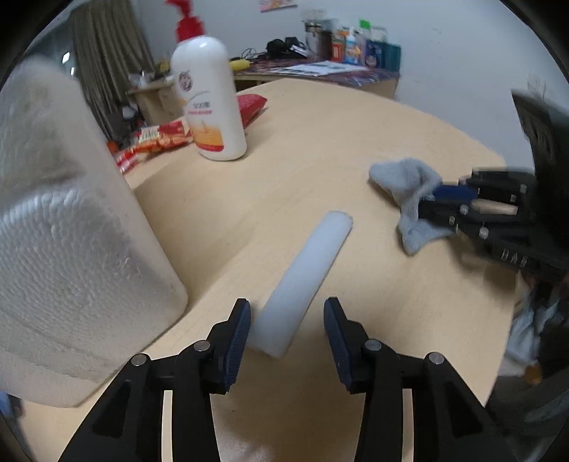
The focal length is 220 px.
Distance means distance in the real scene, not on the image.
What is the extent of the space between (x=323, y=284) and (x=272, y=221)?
2.67 inches

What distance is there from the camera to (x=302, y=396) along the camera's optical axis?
103mm

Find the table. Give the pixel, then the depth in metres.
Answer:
(320, 148), 0.238 metres

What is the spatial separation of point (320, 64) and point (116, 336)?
957 mm

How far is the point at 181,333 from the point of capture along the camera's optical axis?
5.08 inches

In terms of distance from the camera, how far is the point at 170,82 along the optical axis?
97.1cm

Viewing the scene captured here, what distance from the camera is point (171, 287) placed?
0.346 feet

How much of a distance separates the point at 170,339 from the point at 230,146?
20.5 cm

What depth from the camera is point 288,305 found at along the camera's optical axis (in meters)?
0.132

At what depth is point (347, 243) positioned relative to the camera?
0.160 metres

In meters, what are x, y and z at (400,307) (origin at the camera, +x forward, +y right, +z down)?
(0.128, 0.077, 0.040)

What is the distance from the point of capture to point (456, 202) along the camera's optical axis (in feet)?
0.429

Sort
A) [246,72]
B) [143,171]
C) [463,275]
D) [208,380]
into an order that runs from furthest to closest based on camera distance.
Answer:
[246,72]
[143,171]
[463,275]
[208,380]

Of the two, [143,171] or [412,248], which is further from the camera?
[143,171]

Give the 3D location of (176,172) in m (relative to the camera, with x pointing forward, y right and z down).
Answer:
(0.241, -0.139, -0.094)

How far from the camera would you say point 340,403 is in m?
0.099

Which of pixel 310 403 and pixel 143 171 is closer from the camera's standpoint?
pixel 310 403
